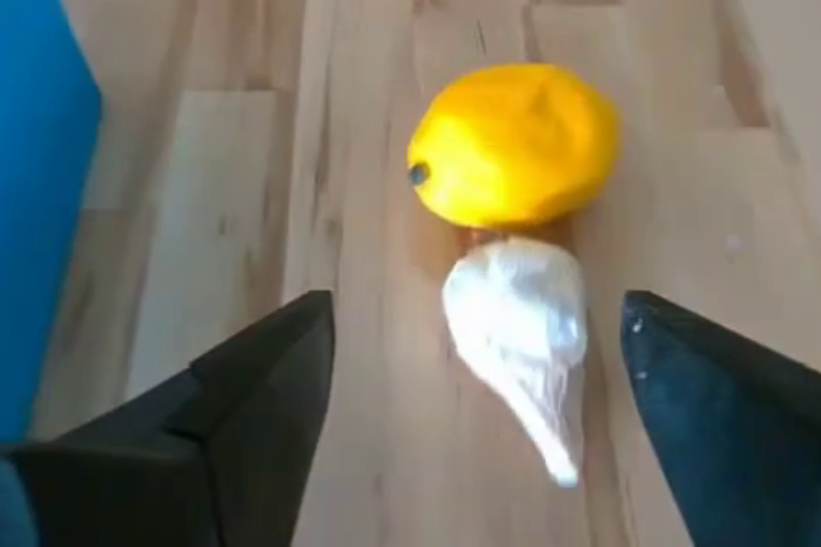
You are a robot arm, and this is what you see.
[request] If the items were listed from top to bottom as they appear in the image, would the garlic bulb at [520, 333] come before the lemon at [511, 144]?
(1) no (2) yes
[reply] 1
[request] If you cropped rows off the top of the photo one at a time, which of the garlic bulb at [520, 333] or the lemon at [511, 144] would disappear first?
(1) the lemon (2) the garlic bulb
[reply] 1
